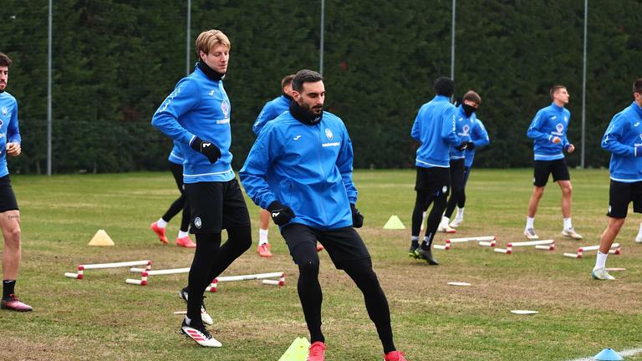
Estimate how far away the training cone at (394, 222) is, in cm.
1623.4
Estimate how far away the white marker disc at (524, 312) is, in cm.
861.7
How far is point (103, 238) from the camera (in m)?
13.312
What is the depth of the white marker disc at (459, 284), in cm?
1028.1
